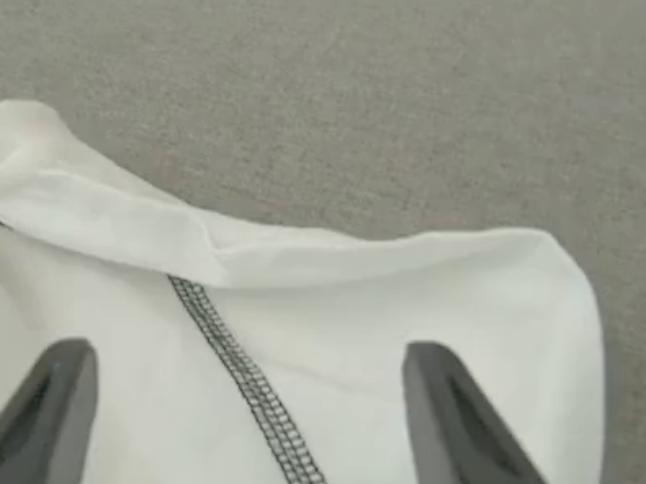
Depth ordering question: the point at (331,141) in front of the point at (357,36) relative to the camera?
[A] No [B] Yes
Answer: [B] Yes
Range to the point at (617,53)?
[A] 32.1 cm [B] 17.8 cm [C] 58.1 cm
Answer: [A] 32.1 cm
Camera-wise, the point at (568,229) or the point at (538,95), which is closer?
[A] the point at (538,95) [B] the point at (568,229)
Answer: [B] the point at (568,229)
The point at (462,59) — depth?
[A] 62.4 cm [B] 31.5 cm
Answer: [B] 31.5 cm
Give me the range from the camera to the point at (215,414).
[A] 4.8 cm [B] 19.0 cm [C] 9.5 cm [D] 2.4 cm
Answer: [B] 19.0 cm
What is the Euclidean distance between the point at (357,36) and the point at (462,59)?
[A] 6.8 cm [B] 4.3 cm
Answer: [B] 4.3 cm
